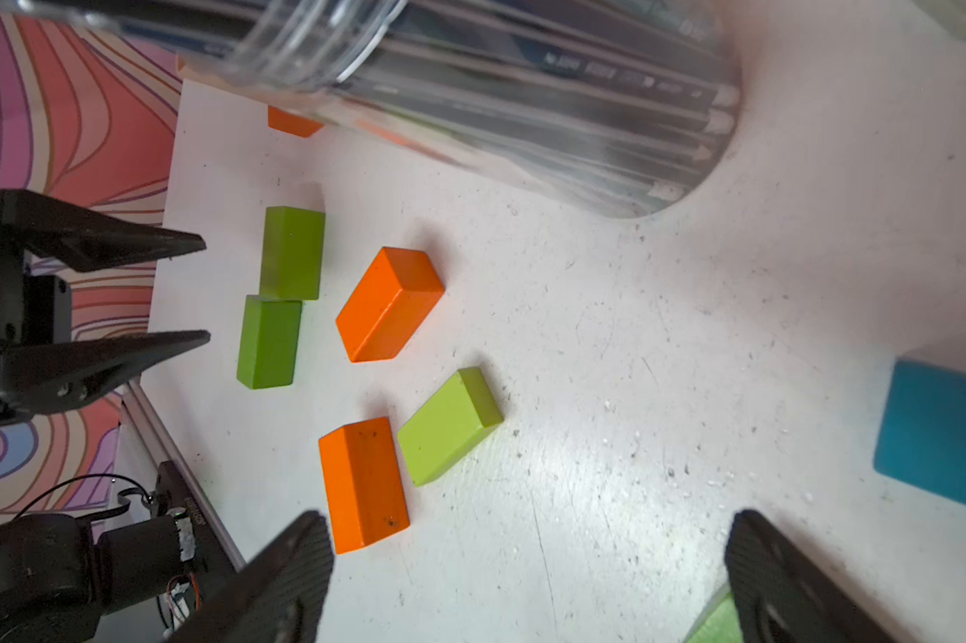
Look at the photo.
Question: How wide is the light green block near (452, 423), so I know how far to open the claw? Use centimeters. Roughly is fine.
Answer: The light green block near (452, 423): about 3 centimeters.

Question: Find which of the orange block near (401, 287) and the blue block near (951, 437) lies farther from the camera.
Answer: The orange block is further.

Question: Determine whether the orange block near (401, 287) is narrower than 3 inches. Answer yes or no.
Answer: yes

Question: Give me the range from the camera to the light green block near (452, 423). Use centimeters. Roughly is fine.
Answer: 23 centimeters, roughly.

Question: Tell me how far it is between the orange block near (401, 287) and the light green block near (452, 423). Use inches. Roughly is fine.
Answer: Straight line: 3 inches.

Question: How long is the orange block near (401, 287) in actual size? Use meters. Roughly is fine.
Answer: About 0.07 meters, I think.

